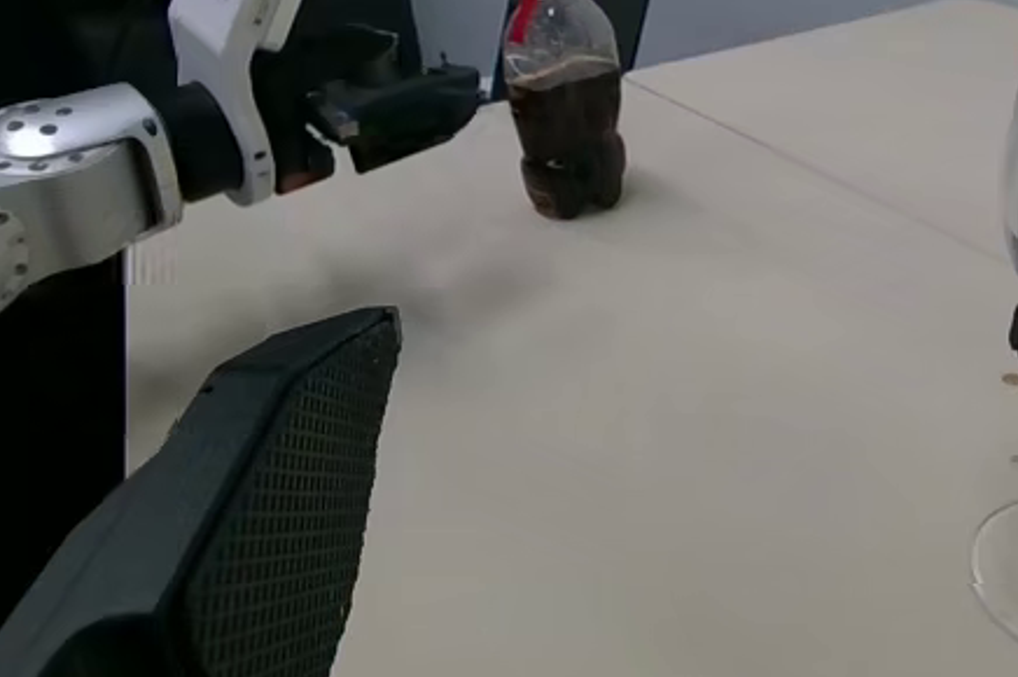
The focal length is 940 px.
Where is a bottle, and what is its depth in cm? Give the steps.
Position in the image: (561, 54)
Endpoints: (507, 79), (619, 73)
Size in the image = √((619 − 507)² + (79 − 73)²) = 112 px
Physical size ≈ 6.1 cm
Distance = focal length × physical size ÷ size in the image = 940 × 6.1 ÷ 112 = 51.2 cm
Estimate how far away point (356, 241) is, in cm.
50.3
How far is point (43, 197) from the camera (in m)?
0.336
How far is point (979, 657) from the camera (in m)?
0.252
